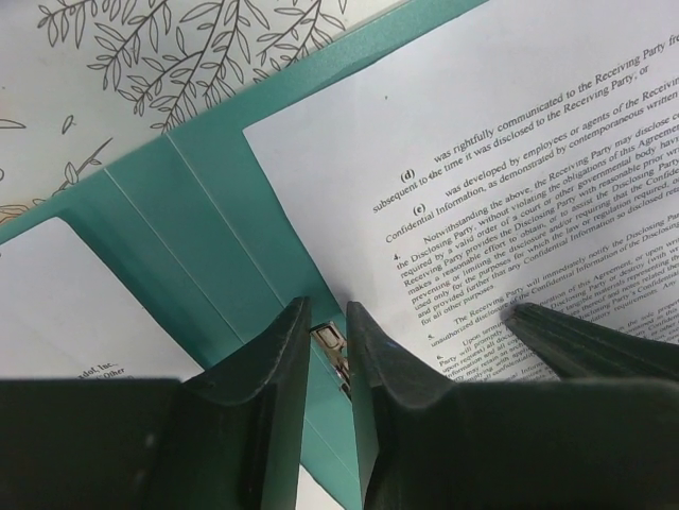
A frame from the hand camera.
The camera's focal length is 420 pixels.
How far is it from the fingertips to the thin teal-green folder? -> 5.7 centimeters
Depth of the small silver metal clip from the viewer? -> 15.9 centimeters
